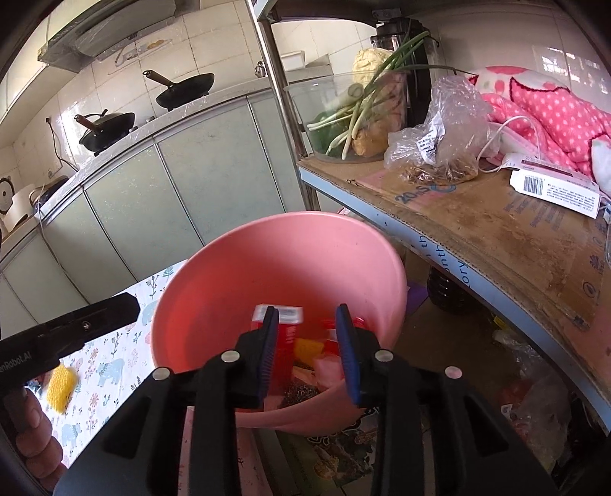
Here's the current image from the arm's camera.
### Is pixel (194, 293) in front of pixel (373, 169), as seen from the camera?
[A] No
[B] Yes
[B] Yes

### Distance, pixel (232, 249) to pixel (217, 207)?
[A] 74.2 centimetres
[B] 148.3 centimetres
[A] 74.2 centimetres

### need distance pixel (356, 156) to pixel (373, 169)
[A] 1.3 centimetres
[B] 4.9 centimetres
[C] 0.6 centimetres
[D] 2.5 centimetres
[B] 4.9 centimetres

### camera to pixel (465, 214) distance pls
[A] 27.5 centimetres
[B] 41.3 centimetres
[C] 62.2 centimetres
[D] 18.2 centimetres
[D] 18.2 centimetres

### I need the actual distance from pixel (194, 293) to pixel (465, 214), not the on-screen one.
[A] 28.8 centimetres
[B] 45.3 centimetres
[A] 28.8 centimetres

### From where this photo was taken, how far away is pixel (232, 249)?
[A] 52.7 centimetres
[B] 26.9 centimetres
[B] 26.9 centimetres

